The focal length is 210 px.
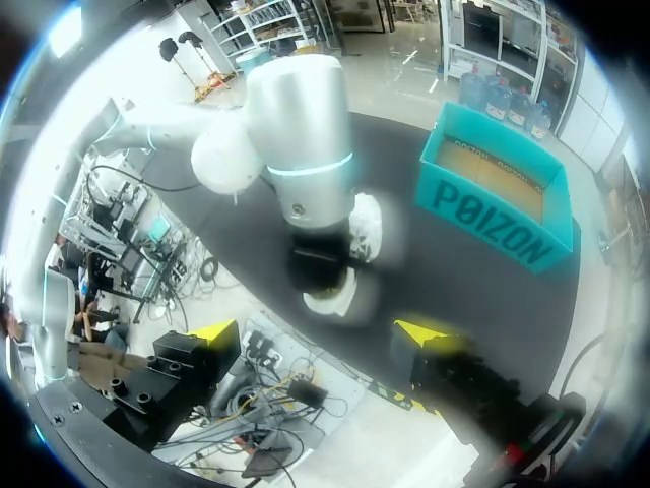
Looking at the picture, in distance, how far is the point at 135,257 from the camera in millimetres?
1421

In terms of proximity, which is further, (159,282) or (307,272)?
(159,282)

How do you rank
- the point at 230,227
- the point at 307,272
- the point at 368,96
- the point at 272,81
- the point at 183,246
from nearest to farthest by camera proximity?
the point at 272,81 → the point at 307,272 → the point at 230,227 → the point at 183,246 → the point at 368,96

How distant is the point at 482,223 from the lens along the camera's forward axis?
1.194ft

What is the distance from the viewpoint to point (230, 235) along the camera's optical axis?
624 millimetres

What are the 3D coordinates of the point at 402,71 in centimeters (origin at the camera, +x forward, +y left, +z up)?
(199.0, -114.0, 234.6)

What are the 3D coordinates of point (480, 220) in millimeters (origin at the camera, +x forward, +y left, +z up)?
(362, -352, 57)

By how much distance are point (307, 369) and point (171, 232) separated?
1789 mm

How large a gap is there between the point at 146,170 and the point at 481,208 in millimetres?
1878

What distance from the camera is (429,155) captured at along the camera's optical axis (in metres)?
0.407

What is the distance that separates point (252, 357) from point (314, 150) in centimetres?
119.7

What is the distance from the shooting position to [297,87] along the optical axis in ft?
0.467

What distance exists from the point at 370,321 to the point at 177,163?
1233 mm

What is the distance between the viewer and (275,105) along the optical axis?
0.502 ft

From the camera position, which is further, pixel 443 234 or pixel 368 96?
pixel 368 96

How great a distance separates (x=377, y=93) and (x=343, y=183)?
2436mm

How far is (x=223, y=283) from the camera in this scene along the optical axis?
1.483 m

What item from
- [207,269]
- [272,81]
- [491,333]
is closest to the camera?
[272,81]

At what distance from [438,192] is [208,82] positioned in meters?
5.295

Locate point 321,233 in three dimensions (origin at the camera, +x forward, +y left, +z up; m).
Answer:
(0.269, -0.005, 0.017)

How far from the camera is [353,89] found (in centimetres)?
200.7

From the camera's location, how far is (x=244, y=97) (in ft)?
8.905

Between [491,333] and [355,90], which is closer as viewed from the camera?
[491,333]
